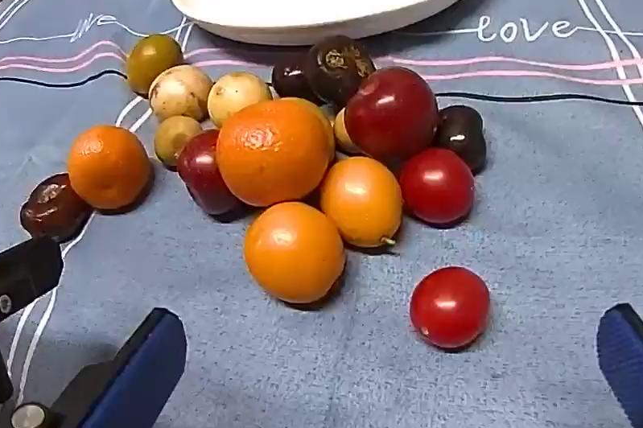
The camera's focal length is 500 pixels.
Query: Copying the photo's arrangement of the small orange located at x=294, y=253 and the cherry tomato located at x=451, y=299 onto a shelf, which side would the small orange located at x=294, y=253 occupy, right or left?
A: left
B: right
Result: A: left
Query: On a slide of this picture viewed from its printed side, which way from the tangerine located at x=277, y=147 is the cherry tomato located at x=451, y=299, left or right?
A: left
B: right
Result: B: right
Query: In image coordinates where y increases downward, which object has the bigger y value: the tangerine located at x=277, y=147 or the small orange located at x=294, y=253?
A: the small orange
B: the tangerine
Result: A: the small orange
